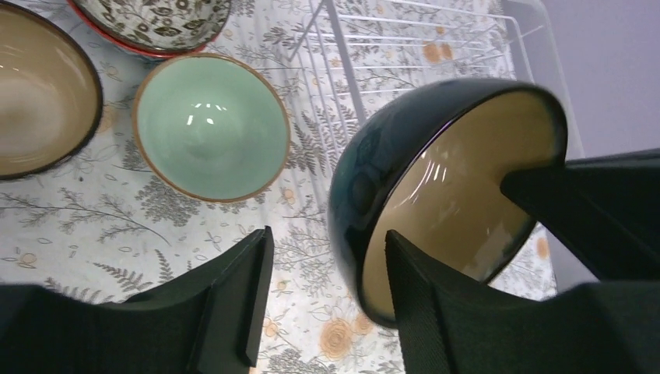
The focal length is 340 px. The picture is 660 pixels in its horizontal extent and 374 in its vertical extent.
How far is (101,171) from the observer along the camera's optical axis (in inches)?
10.47

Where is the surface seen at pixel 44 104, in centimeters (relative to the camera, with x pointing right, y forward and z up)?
(-21.6, 24.9, 6.5)

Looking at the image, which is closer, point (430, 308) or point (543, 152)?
point (430, 308)

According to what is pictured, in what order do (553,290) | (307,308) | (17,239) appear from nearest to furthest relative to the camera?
1. (17,239)
2. (307,308)
3. (553,290)

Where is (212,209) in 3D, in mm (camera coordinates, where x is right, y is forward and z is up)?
(-110, 309, -17)

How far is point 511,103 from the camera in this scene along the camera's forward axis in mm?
142

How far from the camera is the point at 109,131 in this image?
0.895 ft

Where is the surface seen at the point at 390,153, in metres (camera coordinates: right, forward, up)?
(0.020, 0.116, 0.013)

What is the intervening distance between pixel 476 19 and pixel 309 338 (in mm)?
607

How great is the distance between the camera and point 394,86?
0.463 meters

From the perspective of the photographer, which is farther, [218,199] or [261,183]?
[261,183]

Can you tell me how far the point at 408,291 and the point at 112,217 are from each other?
25.6 cm

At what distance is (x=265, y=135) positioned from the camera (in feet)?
0.991

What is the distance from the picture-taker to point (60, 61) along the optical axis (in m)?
0.227

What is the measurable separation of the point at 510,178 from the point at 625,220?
0.052 metres

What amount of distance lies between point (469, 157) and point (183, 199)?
9.36 inches

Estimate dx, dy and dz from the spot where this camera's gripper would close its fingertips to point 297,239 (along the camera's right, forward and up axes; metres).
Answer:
(-0.033, 0.202, -0.033)

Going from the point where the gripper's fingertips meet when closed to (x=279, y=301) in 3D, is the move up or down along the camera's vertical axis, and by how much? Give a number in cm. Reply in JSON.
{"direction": "down", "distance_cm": 9.1}

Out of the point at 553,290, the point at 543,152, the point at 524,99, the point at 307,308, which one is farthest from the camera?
the point at 553,290

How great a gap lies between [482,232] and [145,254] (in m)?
0.256

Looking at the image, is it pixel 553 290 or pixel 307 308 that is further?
pixel 553 290

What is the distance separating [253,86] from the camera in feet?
0.947

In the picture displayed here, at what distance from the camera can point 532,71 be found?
0.680 meters

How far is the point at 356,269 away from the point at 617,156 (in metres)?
0.137

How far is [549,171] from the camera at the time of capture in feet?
0.542

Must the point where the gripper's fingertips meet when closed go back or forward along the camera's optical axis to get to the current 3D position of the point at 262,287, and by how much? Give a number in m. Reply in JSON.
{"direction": "back", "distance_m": 0.020}

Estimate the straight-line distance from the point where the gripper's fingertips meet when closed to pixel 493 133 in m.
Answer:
0.098
